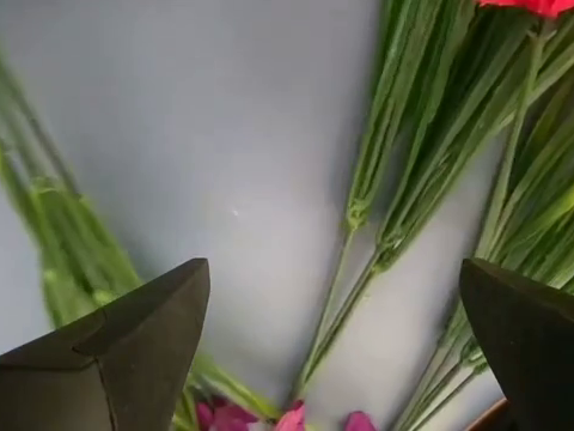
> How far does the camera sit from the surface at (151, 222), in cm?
13.4
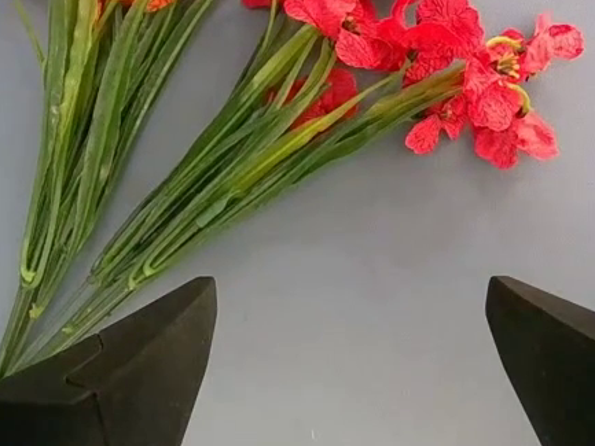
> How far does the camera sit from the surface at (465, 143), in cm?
16.9
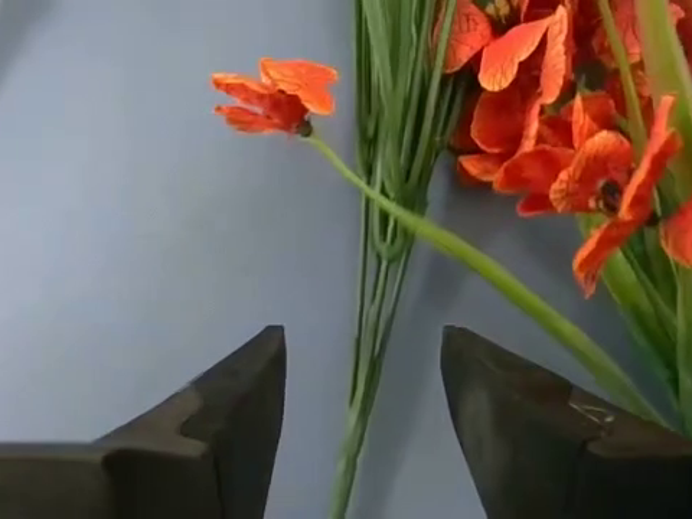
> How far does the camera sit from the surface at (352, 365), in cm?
13.6
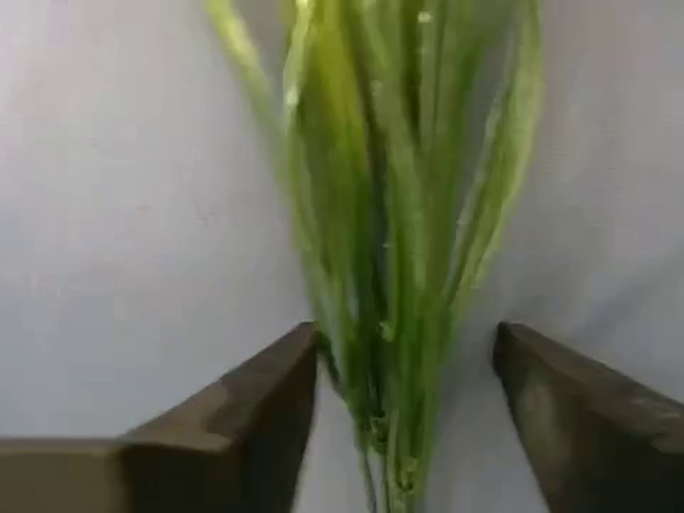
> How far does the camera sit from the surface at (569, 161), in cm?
9.8
